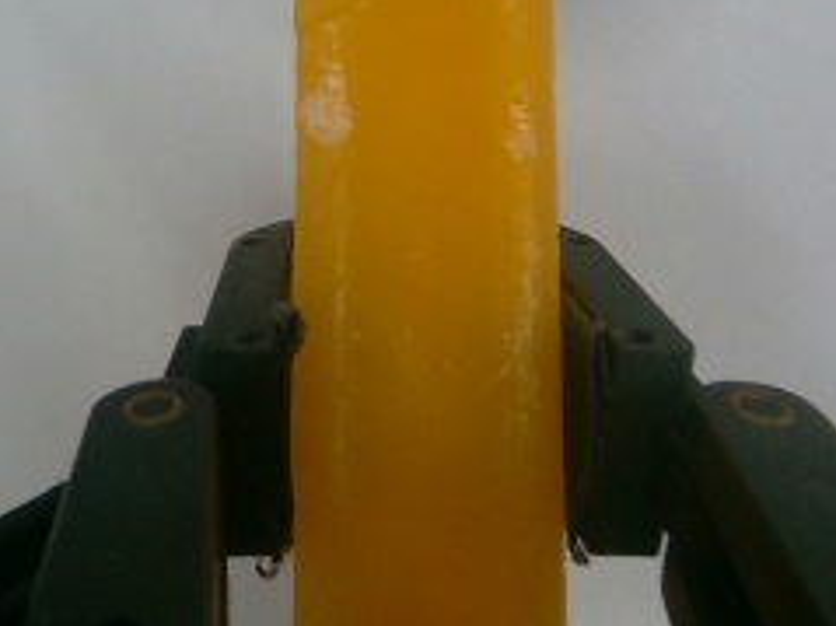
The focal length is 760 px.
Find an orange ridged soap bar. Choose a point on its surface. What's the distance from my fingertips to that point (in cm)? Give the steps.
Where the fingertips would meet: at (405, 285), depth ≈ 11.2 cm
Orange ridged soap bar: at (424, 421), depth ≈ 8.0 cm
Ahead = object depth - fingertip depth = 8.0 - 11.2 = -3.2 cm
Right of the fingertips ≈ 0.0 cm
Down from the fingertips ≈ 1.3 cm
Distance = √(ahead² + right² + down²) = √((-3.2)² + 0.0² + 1.3²) = 3.5 cm
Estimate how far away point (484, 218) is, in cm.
8.2
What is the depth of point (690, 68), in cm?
21.7
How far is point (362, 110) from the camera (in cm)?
8.3
